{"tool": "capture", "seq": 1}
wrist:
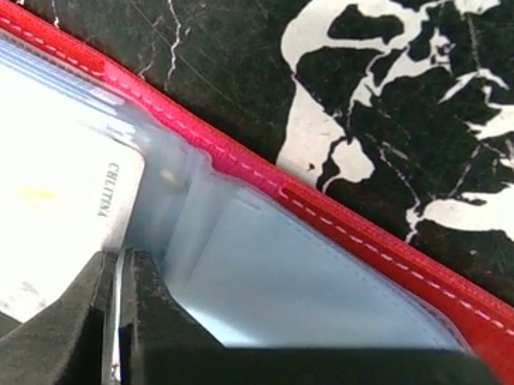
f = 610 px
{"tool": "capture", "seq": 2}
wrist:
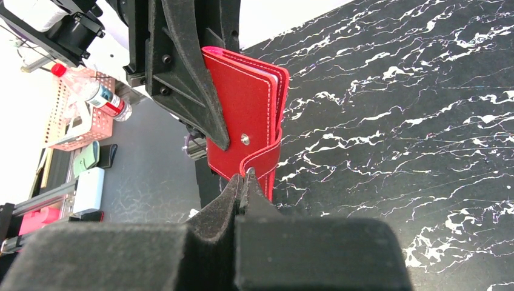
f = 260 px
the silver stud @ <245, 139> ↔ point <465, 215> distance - 16 in.
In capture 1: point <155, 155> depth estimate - 5 in.
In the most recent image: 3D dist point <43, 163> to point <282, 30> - 98 in.
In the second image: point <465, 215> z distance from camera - 16 in.
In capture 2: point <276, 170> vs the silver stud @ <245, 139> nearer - The silver stud @ <245, 139>.
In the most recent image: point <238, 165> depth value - 8 in.
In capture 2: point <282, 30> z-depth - 29 in.
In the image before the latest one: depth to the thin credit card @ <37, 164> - 5 in.
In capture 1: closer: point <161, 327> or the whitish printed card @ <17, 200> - Point <161, 327>.
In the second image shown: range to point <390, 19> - 24 in.
